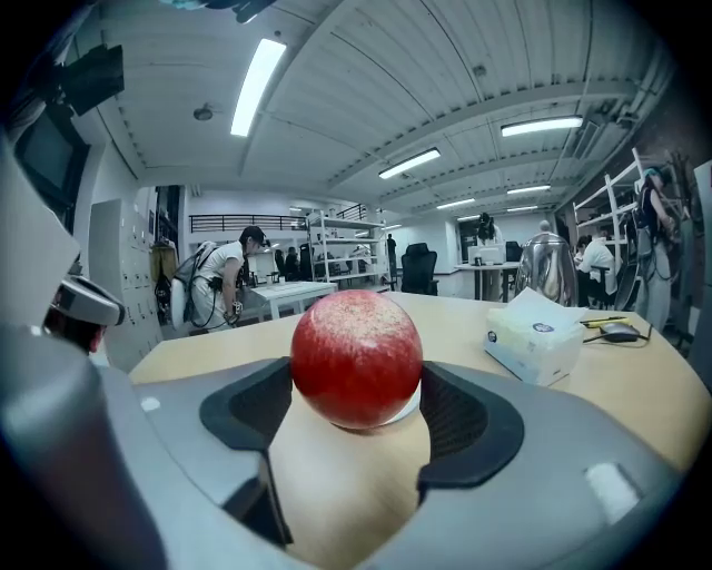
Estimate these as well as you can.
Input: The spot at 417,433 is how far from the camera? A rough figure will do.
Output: approx. 0.13 m
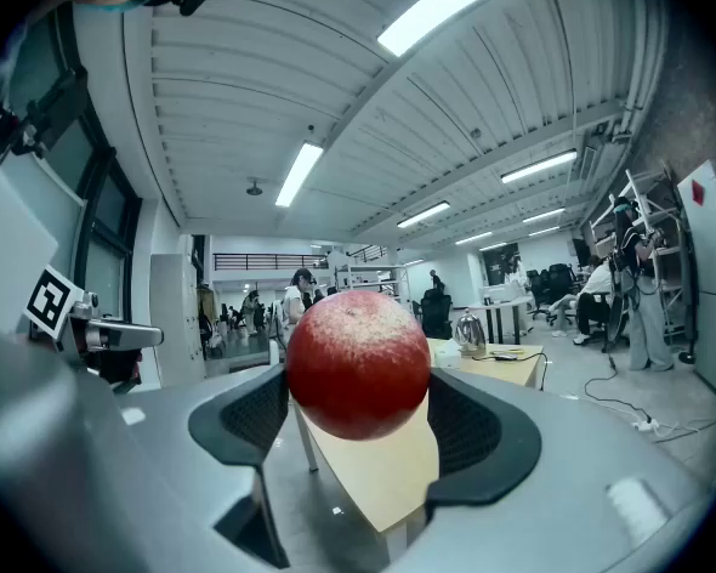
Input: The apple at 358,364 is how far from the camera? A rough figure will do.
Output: approx. 0.06 m
